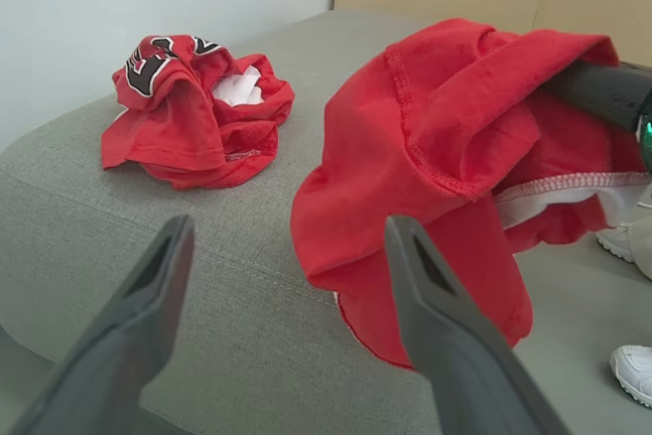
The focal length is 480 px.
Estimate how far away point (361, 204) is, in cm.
24.1
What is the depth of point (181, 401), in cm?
47.2
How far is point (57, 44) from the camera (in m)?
0.675
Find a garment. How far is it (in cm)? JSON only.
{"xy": [458, 150], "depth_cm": 21.6}
